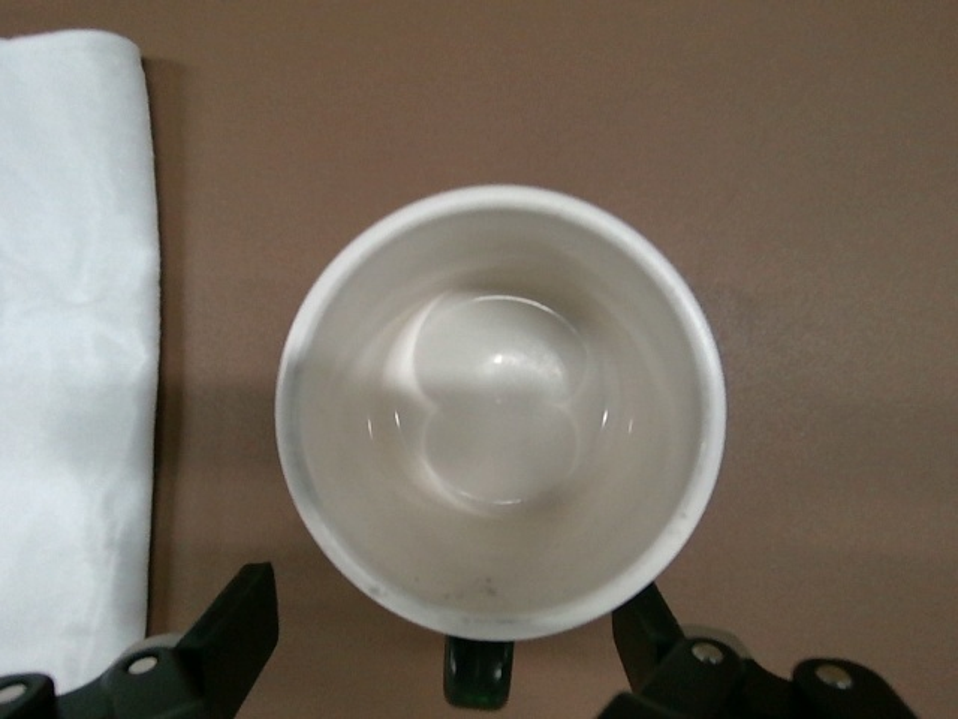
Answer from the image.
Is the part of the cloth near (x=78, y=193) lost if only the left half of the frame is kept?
no
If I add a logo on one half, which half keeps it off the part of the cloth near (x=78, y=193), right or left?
right
